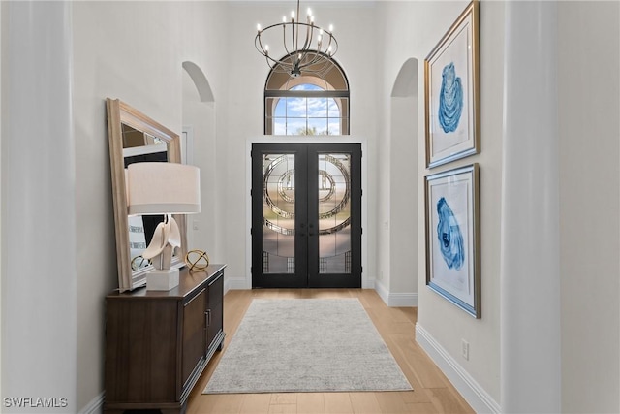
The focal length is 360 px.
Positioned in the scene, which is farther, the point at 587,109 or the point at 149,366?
the point at 149,366

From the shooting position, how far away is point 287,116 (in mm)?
5363

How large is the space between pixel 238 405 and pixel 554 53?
7.69 ft

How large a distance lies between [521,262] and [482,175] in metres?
0.86

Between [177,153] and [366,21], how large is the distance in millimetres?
3722

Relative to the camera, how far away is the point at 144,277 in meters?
2.35

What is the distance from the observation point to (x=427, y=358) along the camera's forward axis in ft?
9.32

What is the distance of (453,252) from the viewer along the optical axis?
244 centimetres

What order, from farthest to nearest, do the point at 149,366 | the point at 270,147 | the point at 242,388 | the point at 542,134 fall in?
the point at 270,147 → the point at 242,388 → the point at 149,366 → the point at 542,134

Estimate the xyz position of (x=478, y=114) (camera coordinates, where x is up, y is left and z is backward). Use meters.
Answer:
(0.53, -0.97, -2.09)

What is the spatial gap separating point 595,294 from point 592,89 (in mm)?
726

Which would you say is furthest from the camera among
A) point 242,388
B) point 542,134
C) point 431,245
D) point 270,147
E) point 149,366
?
point 270,147

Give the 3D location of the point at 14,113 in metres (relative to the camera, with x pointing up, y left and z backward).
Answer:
(0.33, 1.04, -1.28)

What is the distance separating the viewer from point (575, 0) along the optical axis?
132 cm

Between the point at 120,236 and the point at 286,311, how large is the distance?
2373 millimetres

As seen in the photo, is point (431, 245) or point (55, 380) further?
point (431, 245)

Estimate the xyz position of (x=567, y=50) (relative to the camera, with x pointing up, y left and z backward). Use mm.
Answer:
(581, -958, -1352)

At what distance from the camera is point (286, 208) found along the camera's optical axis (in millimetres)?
5242

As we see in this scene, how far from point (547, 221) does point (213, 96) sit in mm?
4141

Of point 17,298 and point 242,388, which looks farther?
point 242,388

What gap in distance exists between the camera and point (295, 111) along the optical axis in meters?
5.38

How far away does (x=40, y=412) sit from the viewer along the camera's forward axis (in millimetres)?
1290

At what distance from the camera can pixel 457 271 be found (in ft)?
7.77
